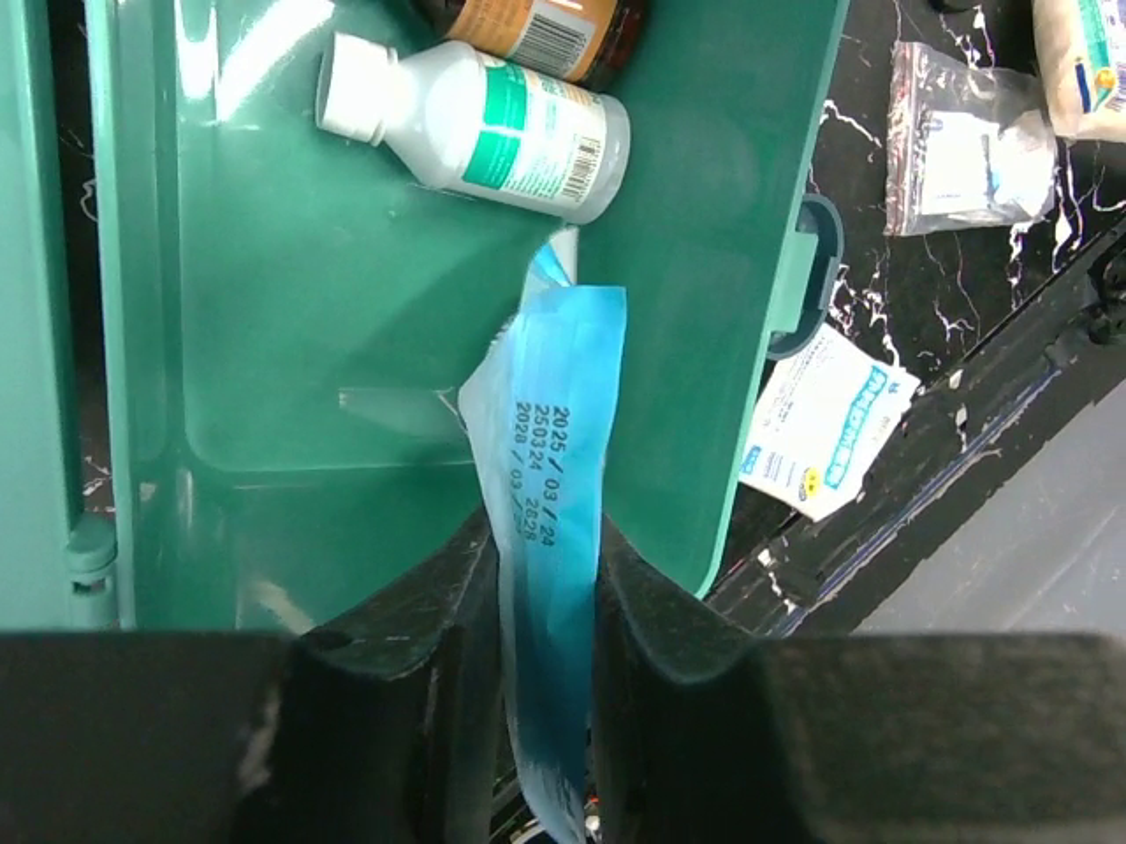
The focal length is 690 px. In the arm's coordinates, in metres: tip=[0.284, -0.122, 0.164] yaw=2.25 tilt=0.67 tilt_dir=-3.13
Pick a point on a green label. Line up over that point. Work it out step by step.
Green label: at (505, 88)
Spot straight below the gripper: (386, 358)
Error right in the picture ≈ 0.035 m
Error up in the picture ≈ 0.094 m
Picture right, in the arm's axes = (cos(yaw), sin(yaw)) = (cos(2.25), sin(2.25)) = (-0.628, 0.778)
Picture up, in the arm's axes = (-sin(yaw), cos(yaw)) = (-0.778, -0.628)
Move = error right * picture right + error up * picture up = 0.035 * (-0.628, 0.778) + 0.094 * (-0.778, -0.628) = (-0.095, -0.032) m
New position = tip + move = (0.284, -0.122) + (-0.095, -0.032) = (0.189, -0.154) m
Length of the move = sqrt((-0.095)^2 + (-0.032)^2) = 0.100 m
Lined up before moving (within 0.02 m)? 0.100 >= 0.02, so no
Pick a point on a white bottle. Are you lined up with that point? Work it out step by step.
White bottle: at (486, 127)
Spot straight below the gripper: (386, 358)
Error right in the picture ≈ 0.027 m
Error up in the picture ≈ 0.082 m
Picture right, in the arm's axes = (cos(yaw), sin(yaw)) = (cos(2.25), sin(2.25)) = (-0.628, 0.778)
Picture up, in the arm's axes = (-sin(yaw), cos(yaw)) = (-0.778, -0.628)
Move = error right * picture right + error up * picture up = 0.027 * (-0.628, 0.778) + 0.082 * (-0.778, -0.628) = (-0.081, -0.030) m
New position = tip + move = (0.284, -0.122) + (-0.081, -0.030) = (0.203, -0.152) m
Length of the move = sqrt((-0.081)^2 + (-0.030)^2) = 0.086 m
Lined up (within 0.02 m)? 0.086 >= 0.02, so no
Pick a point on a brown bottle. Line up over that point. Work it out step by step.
Brown bottle: at (581, 43)
Spot straight below the gripper: (386, 358)
Error right in the picture ≈ 0.062 m
Error up in the picture ≈ 0.109 m
Picture right, in the arm's axes = (cos(yaw), sin(yaw)) = (cos(2.25), sin(2.25)) = (-0.628, 0.778)
Picture up, in the arm's axes = (-sin(yaw), cos(yaw)) = (-0.778, -0.628)
Move = error right * picture right + error up * picture up = 0.062 * (-0.628, 0.778) + 0.109 * (-0.778, -0.628) = (-0.124, -0.020) m
New position = tip + move = (0.284, -0.122) + (-0.124, -0.020) = (0.160, -0.142) m
Length of the move = sqrt((-0.124)^2 + (-0.020)^2) = 0.126 m
Lined up before moving (within 0.02 m)? 0.126 >= 0.02, so no
